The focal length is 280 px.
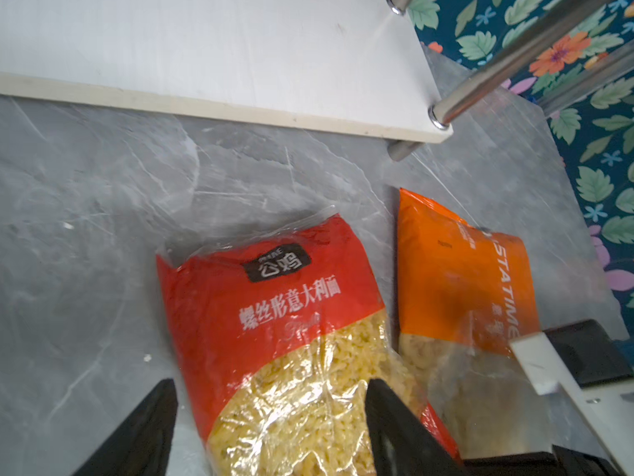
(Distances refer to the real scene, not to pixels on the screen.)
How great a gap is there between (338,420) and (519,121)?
26.17 inches

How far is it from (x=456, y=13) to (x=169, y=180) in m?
0.578

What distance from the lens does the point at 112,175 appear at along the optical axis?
19.8cm

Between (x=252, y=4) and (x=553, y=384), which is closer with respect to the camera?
(x=553, y=384)

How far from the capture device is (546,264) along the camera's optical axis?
19.48 inches

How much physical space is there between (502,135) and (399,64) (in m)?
0.337

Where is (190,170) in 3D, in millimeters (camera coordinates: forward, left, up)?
(233, 113, 56)

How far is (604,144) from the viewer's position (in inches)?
26.42

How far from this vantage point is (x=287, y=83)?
9.20 inches

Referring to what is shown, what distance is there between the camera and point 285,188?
0.281 m

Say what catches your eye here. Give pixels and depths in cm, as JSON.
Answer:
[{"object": "red pack", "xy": [280, 329], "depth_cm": 17.8}]

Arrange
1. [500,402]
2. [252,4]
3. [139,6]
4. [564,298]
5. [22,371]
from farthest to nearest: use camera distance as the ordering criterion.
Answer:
[564,298]
[500,402]
[252,4]
[139,6]
[22,371]

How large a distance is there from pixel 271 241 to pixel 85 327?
0.136 meters

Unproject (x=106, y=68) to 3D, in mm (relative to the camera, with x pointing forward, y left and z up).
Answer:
(157, 133, 101)

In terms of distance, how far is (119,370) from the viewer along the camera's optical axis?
0.166 meters

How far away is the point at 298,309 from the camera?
18.8 centimetres

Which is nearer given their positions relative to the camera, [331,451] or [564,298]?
[331,451]

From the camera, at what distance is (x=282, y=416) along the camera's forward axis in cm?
17.4
